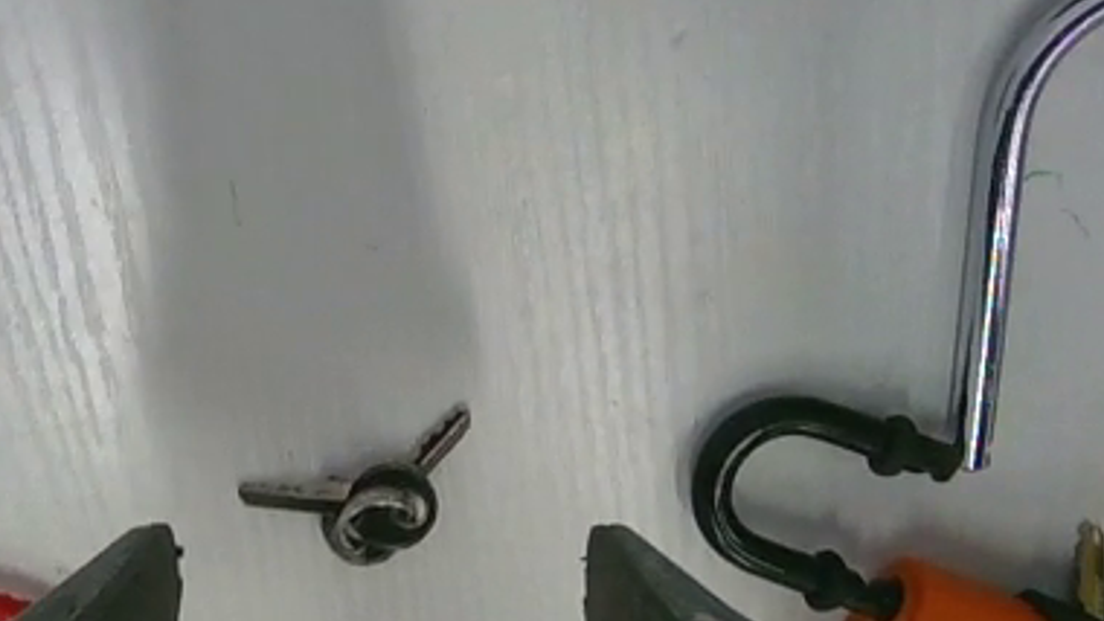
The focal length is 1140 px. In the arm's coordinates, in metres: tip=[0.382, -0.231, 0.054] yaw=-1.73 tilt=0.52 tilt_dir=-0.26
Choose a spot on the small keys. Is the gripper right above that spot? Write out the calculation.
Small keys: pixel (364, 509)
Spot straight below the gripper: (365, 433)
Offset right in the picture ≈ -0.001 m
Offset up in the picture ≈ -0.013 m
Picture right, in the arm's axes = (cos(yaw), sin(yaw)) = (cos(-1.73), sin(-1.73)) = (-0.159, -0.987)
Picture up, in the arm's axes = (-sin(yaw), cos(yaw)) = (0.987, -0.159)
Move = offset right × picture right + offset up × picture up = -0.001 × (-0.159, -0.987) + (-0.013) × (0.987, -0.159) = (-0.013, 0.003) m
New position = tip + move = (0.382, -0.231) + (-0.013, 0.003) = (0.369, -0.228) m
Length of the move = √((-0.013)² + 0.003²) = 0.013 m
Lined up (within 0.02 m)? 0.013 < 0.02, so yes
